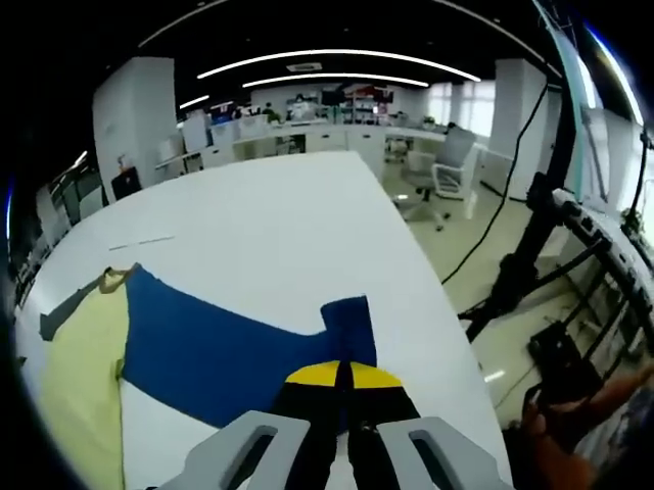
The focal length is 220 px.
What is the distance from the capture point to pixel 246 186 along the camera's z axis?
534mm

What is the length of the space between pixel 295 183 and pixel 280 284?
0.362m

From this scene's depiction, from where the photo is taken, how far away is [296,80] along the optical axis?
4.023m

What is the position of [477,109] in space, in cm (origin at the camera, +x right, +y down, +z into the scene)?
(288.3, -319.2, 294.7)

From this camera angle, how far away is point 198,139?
1707 mm

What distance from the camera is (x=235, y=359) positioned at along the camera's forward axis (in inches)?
6.61

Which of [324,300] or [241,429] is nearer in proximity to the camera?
[241,429]

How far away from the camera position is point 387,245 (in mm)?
304

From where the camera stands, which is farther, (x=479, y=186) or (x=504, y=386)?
(x=479, y=186)

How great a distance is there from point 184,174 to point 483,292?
356.2 cm

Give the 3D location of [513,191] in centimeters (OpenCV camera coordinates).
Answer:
(292.7, -120.5, 261.2)

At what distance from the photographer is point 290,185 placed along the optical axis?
1.688ft

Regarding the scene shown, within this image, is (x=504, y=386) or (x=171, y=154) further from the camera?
(x=171, y=154)

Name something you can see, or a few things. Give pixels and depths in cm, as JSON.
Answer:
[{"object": "blue sleeve", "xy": [220, 342], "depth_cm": 18.1}]

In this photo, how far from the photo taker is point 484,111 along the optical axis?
2.789 metres

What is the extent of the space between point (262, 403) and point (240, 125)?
245.1cm

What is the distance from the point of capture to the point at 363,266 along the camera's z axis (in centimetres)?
26.9

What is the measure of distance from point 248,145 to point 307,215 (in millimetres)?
2493
